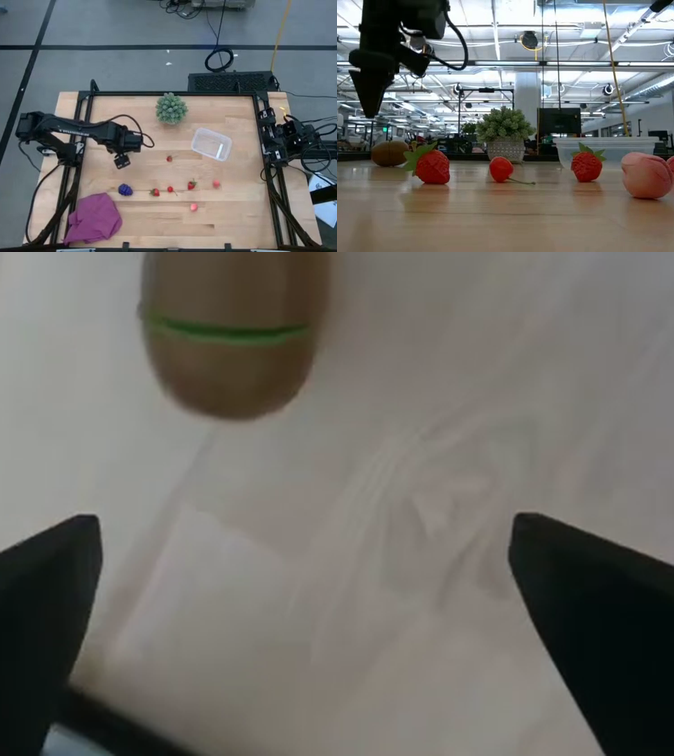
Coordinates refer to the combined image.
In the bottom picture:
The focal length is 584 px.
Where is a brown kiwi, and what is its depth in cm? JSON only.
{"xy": [235, 292], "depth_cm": 13.8}
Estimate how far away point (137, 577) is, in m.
0.235
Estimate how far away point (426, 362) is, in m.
0.180
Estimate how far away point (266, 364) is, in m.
0.146
